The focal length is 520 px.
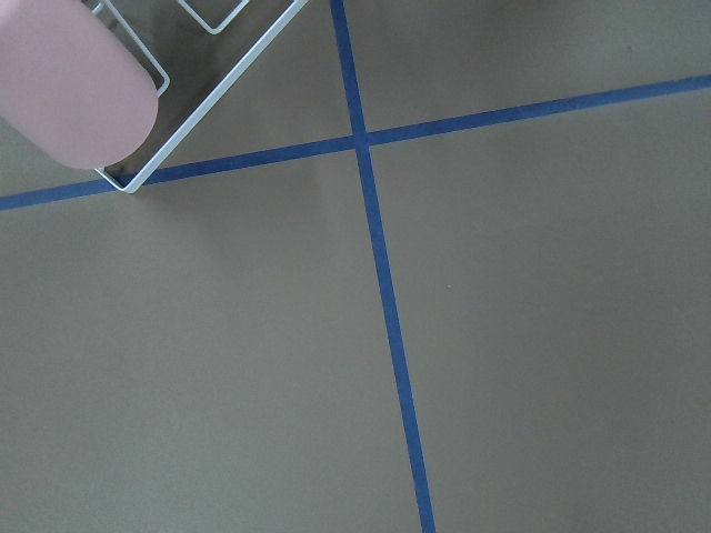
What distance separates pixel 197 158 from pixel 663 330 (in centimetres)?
36.4

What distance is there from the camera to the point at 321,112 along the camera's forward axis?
14.86 inches

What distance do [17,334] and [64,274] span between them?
5.7 cm

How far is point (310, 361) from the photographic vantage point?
0.378 metres

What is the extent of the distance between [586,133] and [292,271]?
0.777ft

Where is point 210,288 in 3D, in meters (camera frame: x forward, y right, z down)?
(0.378, -0.106, 0.014)

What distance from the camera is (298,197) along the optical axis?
37.7cm

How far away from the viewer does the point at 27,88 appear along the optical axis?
257mm

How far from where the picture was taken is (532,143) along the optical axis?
0.378 meters

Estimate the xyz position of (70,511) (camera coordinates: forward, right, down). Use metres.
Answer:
(0.378, -0.210, 0.178)

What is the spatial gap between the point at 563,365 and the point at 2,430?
1.359ft

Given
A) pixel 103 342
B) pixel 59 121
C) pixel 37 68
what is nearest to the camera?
pixel 37 68

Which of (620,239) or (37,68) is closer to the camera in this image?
(37,68)

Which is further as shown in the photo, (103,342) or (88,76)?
(103,342)

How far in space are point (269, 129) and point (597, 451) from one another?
13.25 inches

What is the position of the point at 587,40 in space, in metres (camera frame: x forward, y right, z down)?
(0.377, 0.169, -0.168)

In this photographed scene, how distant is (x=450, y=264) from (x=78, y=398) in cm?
28.9

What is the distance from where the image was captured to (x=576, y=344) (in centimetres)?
37.8

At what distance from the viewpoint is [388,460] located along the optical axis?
0.378 m

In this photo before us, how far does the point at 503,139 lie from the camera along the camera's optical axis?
377 millimetres

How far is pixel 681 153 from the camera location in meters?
0.377

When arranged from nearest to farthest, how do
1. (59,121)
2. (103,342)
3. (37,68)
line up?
(37,68)
(59,121)
(103,342)
